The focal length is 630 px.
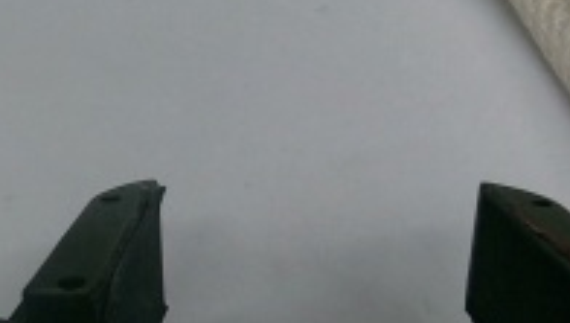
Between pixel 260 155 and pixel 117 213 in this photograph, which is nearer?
pixel 117 213

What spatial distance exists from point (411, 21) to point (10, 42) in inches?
4.13

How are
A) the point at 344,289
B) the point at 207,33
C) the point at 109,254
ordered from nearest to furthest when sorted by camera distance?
the point at 109,254, the point at 344,289, the point at 207,33

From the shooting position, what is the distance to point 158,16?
0.553 ft

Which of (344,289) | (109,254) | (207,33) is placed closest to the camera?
(109,254)

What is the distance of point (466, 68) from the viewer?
0.531ft

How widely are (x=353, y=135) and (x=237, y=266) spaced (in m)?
0.04

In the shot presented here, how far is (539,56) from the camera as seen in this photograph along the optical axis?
16.6 cm

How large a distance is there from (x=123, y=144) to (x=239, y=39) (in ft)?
0.14

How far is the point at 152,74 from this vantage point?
155 mm

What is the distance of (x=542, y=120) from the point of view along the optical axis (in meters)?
0.15

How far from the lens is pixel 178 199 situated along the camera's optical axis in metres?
0.13

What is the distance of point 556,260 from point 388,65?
0.299ft

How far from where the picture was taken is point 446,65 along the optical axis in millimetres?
162

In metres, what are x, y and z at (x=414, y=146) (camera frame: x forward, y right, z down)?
(0.145, 0.029, -0.003)

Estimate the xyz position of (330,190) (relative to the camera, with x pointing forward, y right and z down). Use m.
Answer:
(0.136, 0.010, 0.006)

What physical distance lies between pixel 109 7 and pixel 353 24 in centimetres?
6.5

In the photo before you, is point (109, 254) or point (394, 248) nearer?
point (109, 254)

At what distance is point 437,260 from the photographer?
12.7cm

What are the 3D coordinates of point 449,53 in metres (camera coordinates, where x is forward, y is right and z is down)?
(0.165, 0.042, -0.027)

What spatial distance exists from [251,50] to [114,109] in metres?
0.04

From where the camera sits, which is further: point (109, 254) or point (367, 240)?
point (367, 240)

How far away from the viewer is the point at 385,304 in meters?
0.12
